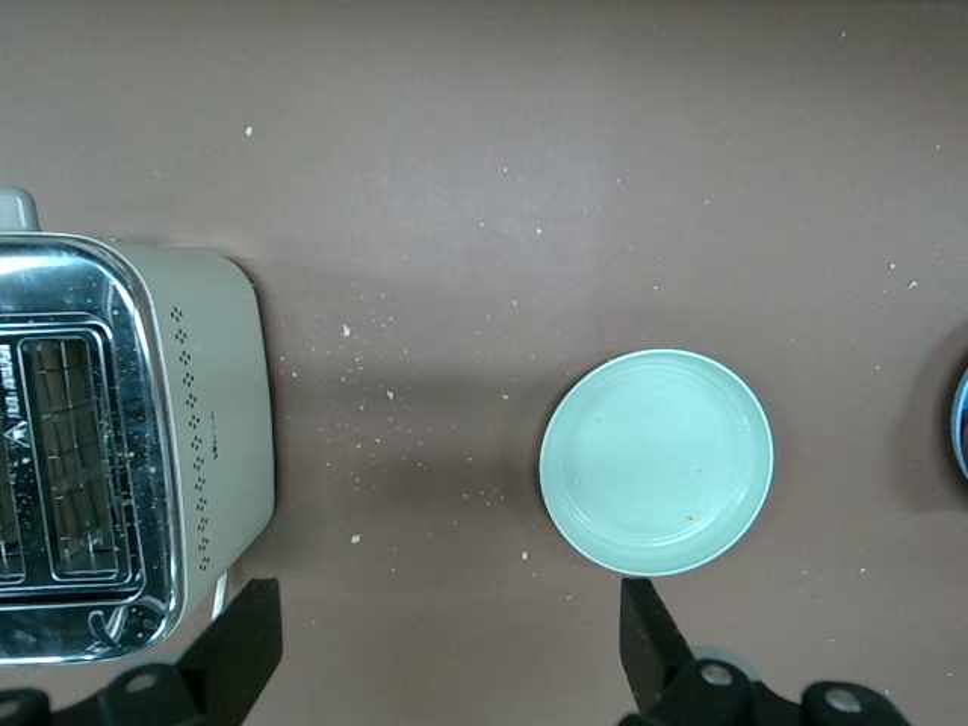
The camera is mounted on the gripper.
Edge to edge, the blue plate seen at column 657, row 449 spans 19.7 cm.
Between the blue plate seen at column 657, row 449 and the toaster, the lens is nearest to the toaster.
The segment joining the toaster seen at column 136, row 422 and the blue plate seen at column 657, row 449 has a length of 39.1 cm.
